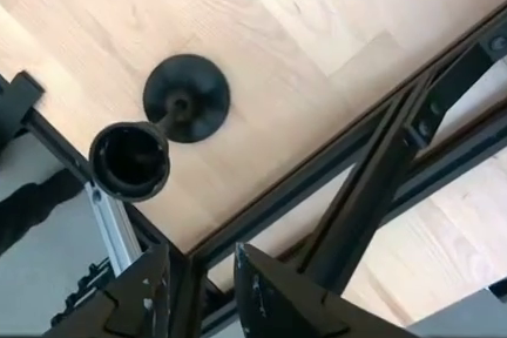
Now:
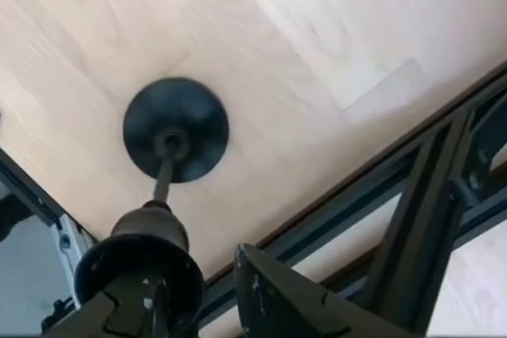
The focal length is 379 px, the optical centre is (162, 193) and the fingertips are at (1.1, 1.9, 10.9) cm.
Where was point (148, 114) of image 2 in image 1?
[163, 85]
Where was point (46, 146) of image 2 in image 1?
[81, 115]
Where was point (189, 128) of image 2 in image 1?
[194, 94]
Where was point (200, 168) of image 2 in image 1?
[204, 129]
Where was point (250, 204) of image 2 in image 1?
[251, 162]
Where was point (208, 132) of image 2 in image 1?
[208, 98]
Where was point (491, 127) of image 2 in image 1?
[445, 85]
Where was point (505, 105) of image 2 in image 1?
[457, 66]
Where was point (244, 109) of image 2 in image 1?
[243, 79]
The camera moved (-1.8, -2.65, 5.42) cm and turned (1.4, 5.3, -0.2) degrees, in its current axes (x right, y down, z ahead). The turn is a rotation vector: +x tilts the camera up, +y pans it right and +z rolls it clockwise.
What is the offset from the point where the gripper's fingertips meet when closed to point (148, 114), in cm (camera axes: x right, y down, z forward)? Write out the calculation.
Same point in image 1: (163, 85)
Lens distortion: small
Without the rotation = (163, 85) rotated by (-1.4, -5.3, 0.2) degrees = (128, 94)
Parallax in x = 128 - 148 = -20 px
Pixels from centre = 128 - 162 = -34 px
Depth = (focal length * move right - pixels from centre * move ahead) / parallax = (379 * (-1.8) - (-34) * 5.42) / (-20) = (-682.2 - (-184.28)) / (-20) = -497.92 / (-20) = 24.9 cm
Right of the camera = (x - centre x) * depth / focal length = (148 - 162) * 24.9 / 379 = -0.9 cm
Down from the camera = (y - centre y) * depth / focal length = (114 - 193) * 24.9 / 379 = -5.2 cm
Offset = (right, down, depth) - fingertips = (-0.9, -5.2, 24.9) - (1.1, 1.9, 10.9) = (-2.0, -7.1, 14.0) cm
If I closed now, would that point be between the fingertips? no
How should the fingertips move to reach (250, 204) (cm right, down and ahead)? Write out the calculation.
Same point in image 1: (251, 162)
Lens distortion: small
Without the rotation = (251, 162) rotated by (-1.4, -5.3, 0.2) degrees = (215, 172)
Parallax in x = 215 - 250 = -35 px
Pixels from centre = 215 - 162 = 53 px
Depth = (focal length * move right - pixels from centre * move ahead) / parallax = (379 * (-1.8) - 53 * 5.42) / (-35) = (-682.2 - 287.26) / (-35) = -969.46 / (-35) = 27.7 cm
Right of the camera = (x - centre x) * depth / focal length = (250 - 162) * 27.7 / 379 = 6.4 cm
Down from the camera = (y - centre y) * depth / focal length = (204 - 193) * 27.7 / 379 = 0.8 cm
Offset = (right, down, depth) - fingertips = (6.4, 0.8, 27.7) - (1.1, 1.9, 10.9) = (5.3, -1.1, 16.8) cm
If I closed now, would that point be between the fingertips? no
